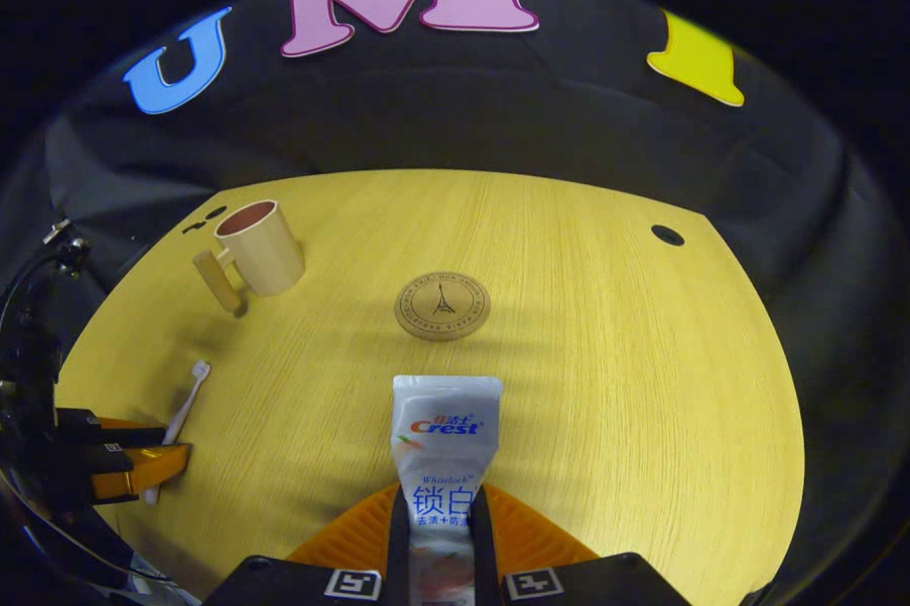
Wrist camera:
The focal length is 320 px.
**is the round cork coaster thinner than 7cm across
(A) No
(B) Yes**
A

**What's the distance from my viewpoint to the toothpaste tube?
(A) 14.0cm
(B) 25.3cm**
A

